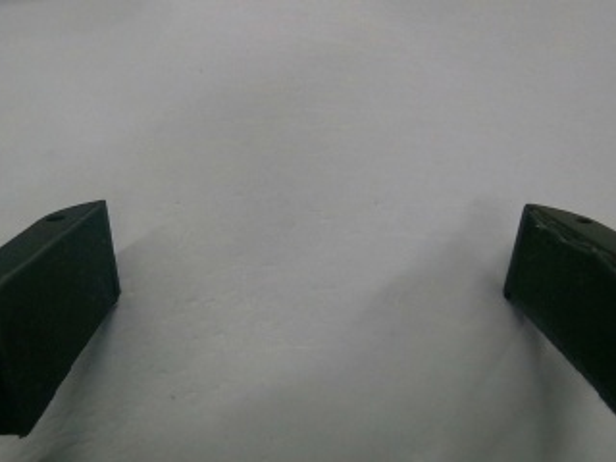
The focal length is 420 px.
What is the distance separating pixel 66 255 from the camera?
69 mm

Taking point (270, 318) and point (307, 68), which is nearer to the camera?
point (270, 318)

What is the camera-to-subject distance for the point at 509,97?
12.9 cm

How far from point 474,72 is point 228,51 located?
0.251 ft

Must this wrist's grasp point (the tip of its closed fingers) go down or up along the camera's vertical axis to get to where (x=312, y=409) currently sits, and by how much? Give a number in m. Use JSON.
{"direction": "down", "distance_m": 0.036}

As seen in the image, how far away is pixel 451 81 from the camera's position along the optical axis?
5.09 inches

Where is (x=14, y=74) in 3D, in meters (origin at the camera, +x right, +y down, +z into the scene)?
(-0.088, -0.047, 0.119)

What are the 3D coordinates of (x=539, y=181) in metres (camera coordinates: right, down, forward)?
(0.063, -0.013, 0.117)

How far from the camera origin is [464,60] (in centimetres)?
13.3

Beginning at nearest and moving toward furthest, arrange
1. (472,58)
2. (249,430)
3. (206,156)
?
1. (249,430)
2. (206,156)
3. (472,58)

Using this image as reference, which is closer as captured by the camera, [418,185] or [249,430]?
[249,430]

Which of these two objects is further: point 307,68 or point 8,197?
point 307,68

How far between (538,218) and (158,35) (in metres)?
0.118

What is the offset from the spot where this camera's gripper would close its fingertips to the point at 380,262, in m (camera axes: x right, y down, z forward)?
(0.014, 0.006, -0.008)

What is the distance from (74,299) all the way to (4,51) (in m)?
0.099

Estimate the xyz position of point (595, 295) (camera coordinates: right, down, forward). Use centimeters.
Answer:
(4.6, 1.0, 6.9)

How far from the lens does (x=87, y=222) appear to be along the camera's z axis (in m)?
0.076

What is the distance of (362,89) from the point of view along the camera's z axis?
0.413 ft

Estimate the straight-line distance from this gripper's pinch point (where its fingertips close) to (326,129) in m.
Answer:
0.031

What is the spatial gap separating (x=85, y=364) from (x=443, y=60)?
131mm

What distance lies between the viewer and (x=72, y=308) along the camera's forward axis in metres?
0.070

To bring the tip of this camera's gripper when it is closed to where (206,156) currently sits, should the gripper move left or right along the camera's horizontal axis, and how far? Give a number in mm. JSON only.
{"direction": "left", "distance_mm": 31}

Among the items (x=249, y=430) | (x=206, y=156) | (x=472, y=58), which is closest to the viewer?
(x=249, y=430)

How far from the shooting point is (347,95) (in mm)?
124

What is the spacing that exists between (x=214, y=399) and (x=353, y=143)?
75 mm

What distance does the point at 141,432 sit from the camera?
0.276 ft

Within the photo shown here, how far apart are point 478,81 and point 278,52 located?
6.2cm
